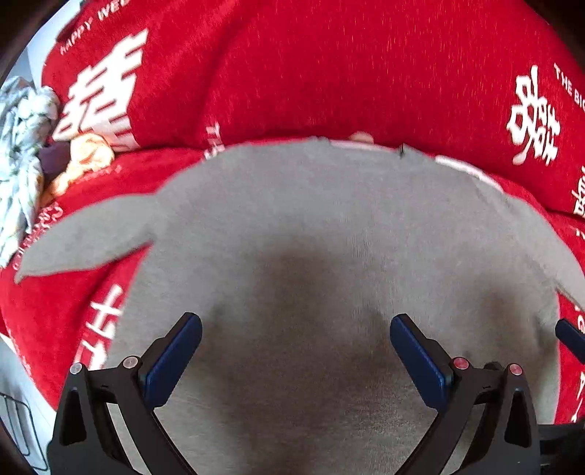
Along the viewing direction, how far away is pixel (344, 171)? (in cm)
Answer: Depth: 25.0 centimetres.
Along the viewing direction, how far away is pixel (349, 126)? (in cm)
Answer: Depth: 29.8 centimetres.
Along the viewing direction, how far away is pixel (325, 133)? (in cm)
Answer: Depth: 31.7 centimetres.
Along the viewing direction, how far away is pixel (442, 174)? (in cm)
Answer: Depth: 24.5 centimetres.
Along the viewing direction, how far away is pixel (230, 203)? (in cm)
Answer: Depth: 21.1 centimetres.
